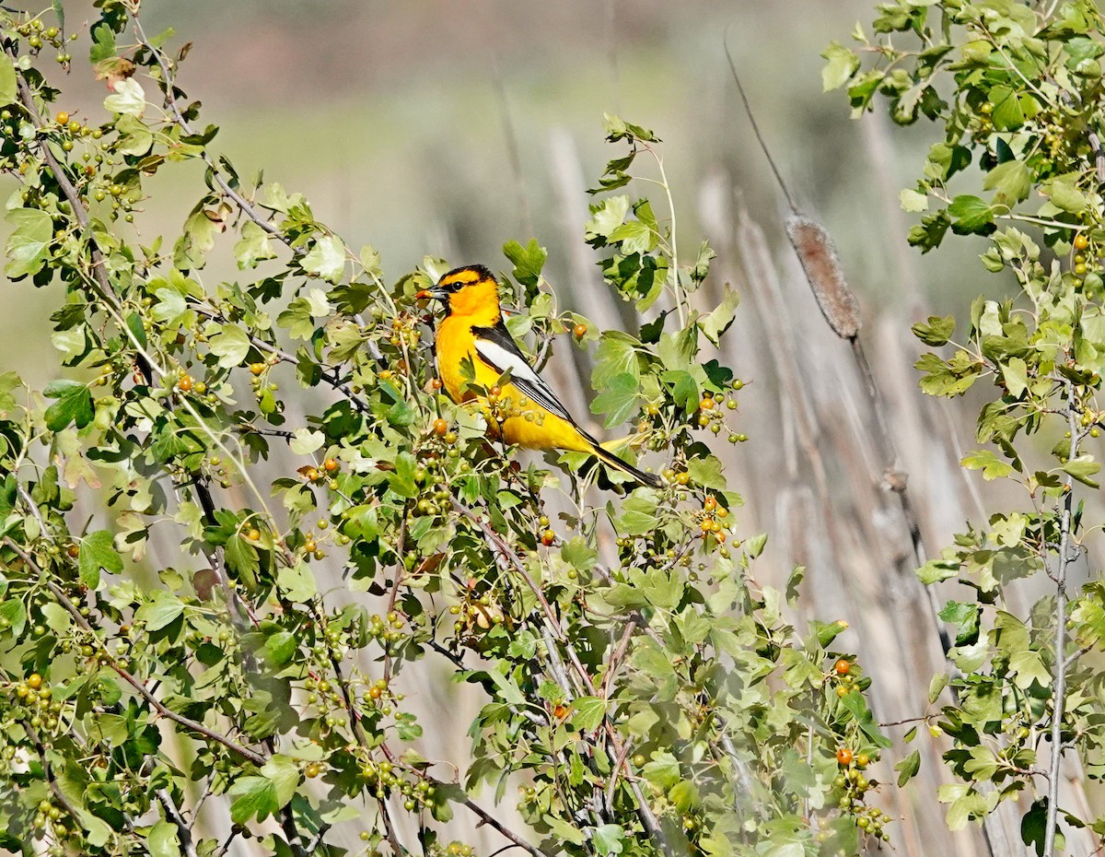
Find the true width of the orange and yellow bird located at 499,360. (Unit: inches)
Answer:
About 2.0 in across.
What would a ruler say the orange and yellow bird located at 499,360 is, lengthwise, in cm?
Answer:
Looks like 18.3 cm.
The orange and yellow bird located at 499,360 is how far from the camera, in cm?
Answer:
It's about 108.8 cm away.
